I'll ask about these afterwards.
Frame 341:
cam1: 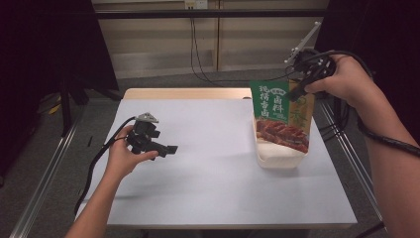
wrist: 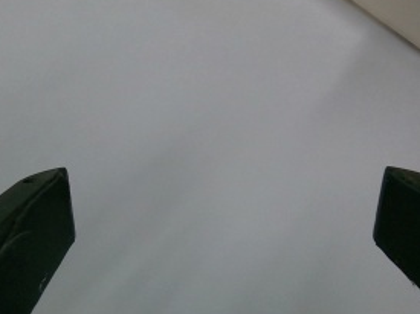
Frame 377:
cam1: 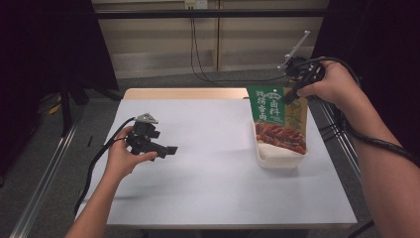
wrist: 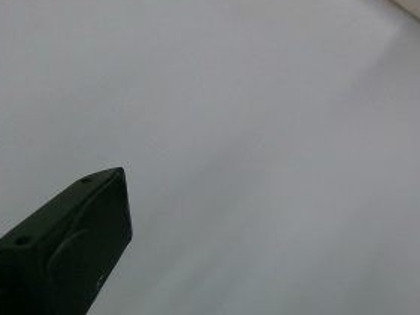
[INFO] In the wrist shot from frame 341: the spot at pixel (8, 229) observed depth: 0.064 meters
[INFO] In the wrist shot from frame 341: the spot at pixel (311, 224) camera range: 0.212 meters
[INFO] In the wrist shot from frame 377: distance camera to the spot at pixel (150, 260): 0.183 meters
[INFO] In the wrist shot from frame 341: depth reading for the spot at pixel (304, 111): 0.253 meters
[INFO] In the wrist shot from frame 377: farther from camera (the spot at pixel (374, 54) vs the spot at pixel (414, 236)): the spot at pixel (374, 54)
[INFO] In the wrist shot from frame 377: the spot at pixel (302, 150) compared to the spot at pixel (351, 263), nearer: the spot at pixel (351, 263)
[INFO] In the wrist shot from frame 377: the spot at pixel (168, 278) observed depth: 0.179 meters
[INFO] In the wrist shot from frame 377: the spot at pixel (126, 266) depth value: 0.181 meters
